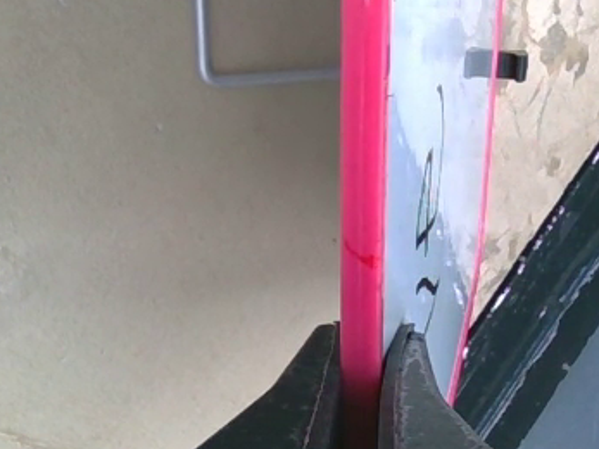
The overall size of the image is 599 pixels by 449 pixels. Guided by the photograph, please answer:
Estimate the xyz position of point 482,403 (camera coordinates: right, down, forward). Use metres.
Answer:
(0.120, 0.116, 0.471)

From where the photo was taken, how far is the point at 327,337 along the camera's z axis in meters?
0.138

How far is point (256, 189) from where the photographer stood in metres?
0.331

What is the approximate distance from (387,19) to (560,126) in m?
0.373

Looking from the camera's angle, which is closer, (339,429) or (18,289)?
(339,429)

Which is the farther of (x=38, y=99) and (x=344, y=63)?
(x=38, y=99)

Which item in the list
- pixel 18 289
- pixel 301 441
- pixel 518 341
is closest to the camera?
pixel 301 441

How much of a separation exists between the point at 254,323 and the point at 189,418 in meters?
0.052

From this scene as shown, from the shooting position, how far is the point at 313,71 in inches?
12.84

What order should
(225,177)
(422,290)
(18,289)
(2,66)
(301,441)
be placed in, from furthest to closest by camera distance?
1. (225,177)
2. (18,289)
3. (2,66)
4. (422,290)
5. (301,441)

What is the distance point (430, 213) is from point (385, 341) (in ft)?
0.118

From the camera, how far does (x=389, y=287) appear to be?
0.383ft

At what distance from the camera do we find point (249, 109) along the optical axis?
12.49 inches

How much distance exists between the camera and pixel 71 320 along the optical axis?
0.306 metres

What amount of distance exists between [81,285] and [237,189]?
73 millimetres

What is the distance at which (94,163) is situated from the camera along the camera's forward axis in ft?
0.950

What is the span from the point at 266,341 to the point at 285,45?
13.9 cm

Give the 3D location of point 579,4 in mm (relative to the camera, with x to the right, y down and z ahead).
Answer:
(163, -129, 413)

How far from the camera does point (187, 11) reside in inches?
11.41

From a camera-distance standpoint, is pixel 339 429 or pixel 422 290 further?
pixel 422 290

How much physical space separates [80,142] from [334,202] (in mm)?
122

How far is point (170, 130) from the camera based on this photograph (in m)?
0.302

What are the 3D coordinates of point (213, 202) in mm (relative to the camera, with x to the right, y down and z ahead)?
(-35, -9, 322)
